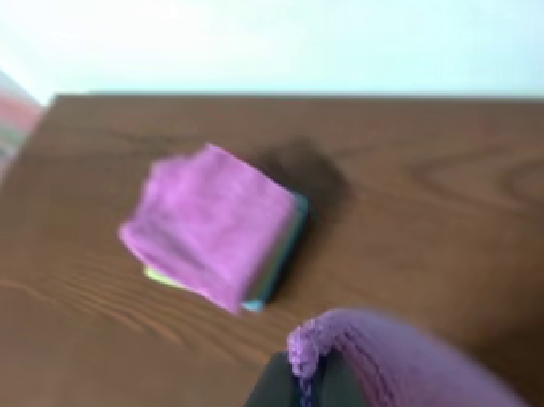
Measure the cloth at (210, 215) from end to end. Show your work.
True size ~ 13.5 cm
Endpoints: (173, 280), (241, 162)
Apparent size = sqrt((241 - 173)**2 + (280 - 162)**2) = 136 px
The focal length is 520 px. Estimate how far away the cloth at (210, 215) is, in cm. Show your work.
Depth = focal length * true size / apparent size = 520 * 13.5 / 136 = 51.6 cm
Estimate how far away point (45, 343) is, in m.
0.661
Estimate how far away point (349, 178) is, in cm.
60.4
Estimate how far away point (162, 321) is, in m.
0.606
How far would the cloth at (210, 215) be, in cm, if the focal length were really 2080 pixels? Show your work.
Depth = focal length * true size / apparent size = 2080 * 13.5 / 136 = 206.5 cm
